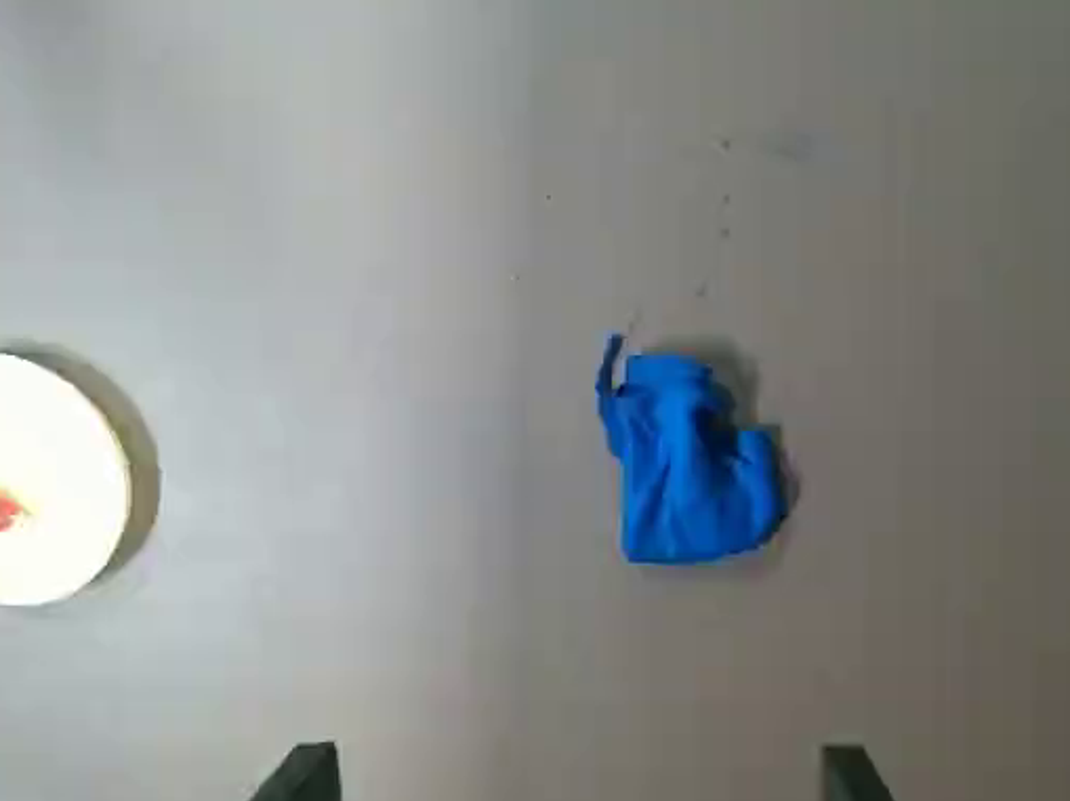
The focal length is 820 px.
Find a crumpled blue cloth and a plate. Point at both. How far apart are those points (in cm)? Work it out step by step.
Crumpled blue cloth: at (688, 461), depth: about 53.5 cm
Plate: at (43, 488), depth: about 59.3 cm
Difference across the image: about 47.0 cm
Depth difference = 59.3 - 53.5 = 5.8 cm
Total distance = sqrt(difference across the image^2 + depth difference^2) = sqrt(47.0^2 + 5.8^2) = 47.4 cm
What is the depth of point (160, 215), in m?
0.562
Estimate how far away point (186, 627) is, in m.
0.612
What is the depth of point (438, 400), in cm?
57.4
